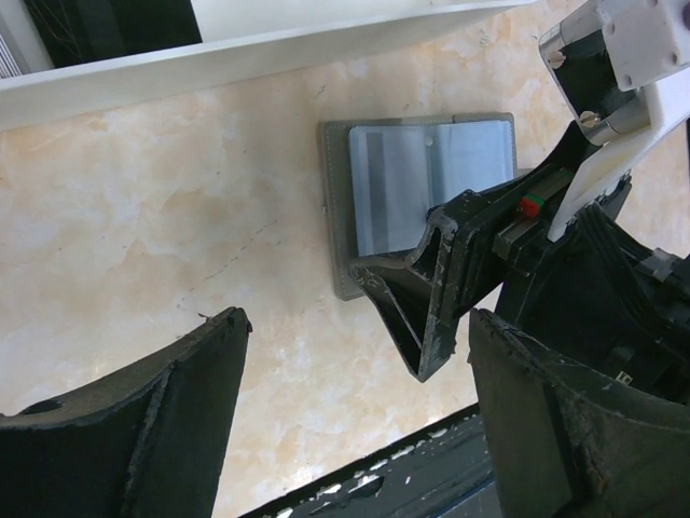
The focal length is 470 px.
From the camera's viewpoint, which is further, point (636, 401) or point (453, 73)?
point (453, 73)

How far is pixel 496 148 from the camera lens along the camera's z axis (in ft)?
1.07

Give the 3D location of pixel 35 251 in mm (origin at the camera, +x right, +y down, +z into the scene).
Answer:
(-132, -3, 200)

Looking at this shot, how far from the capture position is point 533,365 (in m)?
0.10

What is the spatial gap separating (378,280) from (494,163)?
149mm

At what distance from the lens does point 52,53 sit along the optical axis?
0.632ft

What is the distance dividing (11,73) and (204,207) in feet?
0.33

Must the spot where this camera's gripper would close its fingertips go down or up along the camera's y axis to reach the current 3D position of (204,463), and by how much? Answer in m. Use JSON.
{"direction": "down", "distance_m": 0.029}

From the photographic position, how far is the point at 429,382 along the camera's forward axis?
0.33 metres

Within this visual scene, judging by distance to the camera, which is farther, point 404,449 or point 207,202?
point 404,449

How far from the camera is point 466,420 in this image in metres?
0.35

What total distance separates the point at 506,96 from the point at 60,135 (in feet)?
0.94

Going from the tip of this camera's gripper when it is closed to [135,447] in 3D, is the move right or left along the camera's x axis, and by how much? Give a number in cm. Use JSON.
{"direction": "left", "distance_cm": 3.8}

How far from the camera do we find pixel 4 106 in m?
0.14

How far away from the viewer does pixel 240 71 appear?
209 millimetres

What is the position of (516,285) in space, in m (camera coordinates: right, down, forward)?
(0.064, 0.010, 0.171)

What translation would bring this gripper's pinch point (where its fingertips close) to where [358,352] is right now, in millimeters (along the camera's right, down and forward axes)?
(5, 39, 144)

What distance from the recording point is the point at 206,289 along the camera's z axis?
24.0 cm

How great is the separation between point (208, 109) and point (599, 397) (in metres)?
0.21

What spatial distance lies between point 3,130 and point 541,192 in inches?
8.35

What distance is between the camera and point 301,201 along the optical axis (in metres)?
0.26

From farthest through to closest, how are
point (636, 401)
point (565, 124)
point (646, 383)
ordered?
1. point (565, 124)
2. point (646, 383)
3. point (636, 401)

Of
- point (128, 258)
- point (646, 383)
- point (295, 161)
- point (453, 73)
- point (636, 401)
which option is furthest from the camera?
point (453, 73)

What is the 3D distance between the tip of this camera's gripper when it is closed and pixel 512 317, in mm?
69

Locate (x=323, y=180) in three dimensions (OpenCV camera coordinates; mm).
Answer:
(-12, -45, 269)

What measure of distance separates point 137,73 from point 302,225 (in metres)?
0.13
